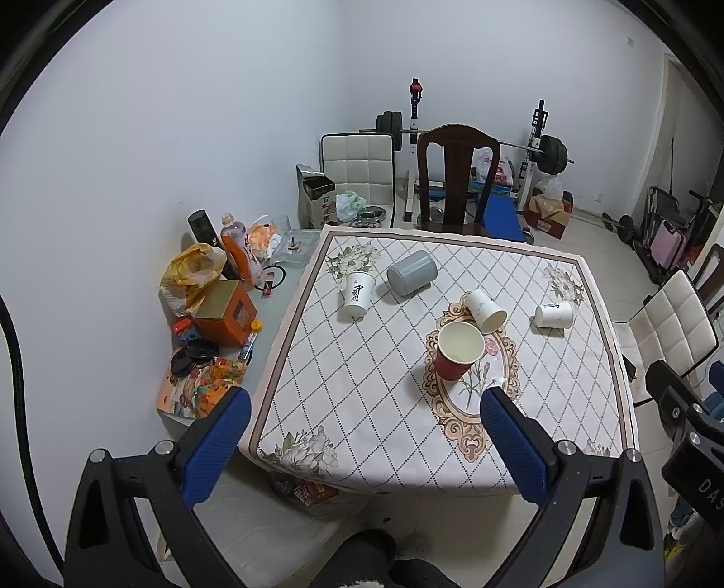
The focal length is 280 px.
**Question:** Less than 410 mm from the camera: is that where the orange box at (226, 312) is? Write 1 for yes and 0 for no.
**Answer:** 0

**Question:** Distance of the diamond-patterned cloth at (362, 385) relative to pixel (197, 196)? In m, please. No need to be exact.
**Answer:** Estimated: 0.64 m.

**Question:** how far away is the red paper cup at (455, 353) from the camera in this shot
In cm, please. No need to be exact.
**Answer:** Close to 48 cm.

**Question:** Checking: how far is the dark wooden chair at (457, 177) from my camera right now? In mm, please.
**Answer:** The dark wooden chair at (457, 177) sits about 1227 mm away.

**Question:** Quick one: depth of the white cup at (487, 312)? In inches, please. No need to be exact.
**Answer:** It's 22 in away.

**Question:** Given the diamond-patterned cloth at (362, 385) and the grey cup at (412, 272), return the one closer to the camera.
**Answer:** The diamond-patterned cloth, by the look of it.

